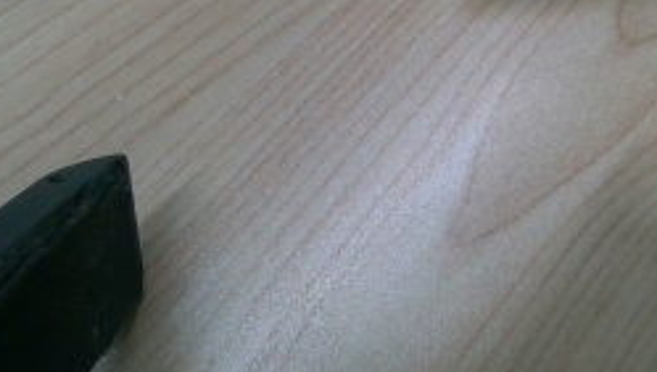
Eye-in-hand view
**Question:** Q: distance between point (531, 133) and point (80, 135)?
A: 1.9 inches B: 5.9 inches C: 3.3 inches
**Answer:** C

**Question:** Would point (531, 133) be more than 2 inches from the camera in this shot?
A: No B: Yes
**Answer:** B

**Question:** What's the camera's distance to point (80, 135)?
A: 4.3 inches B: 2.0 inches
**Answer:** A

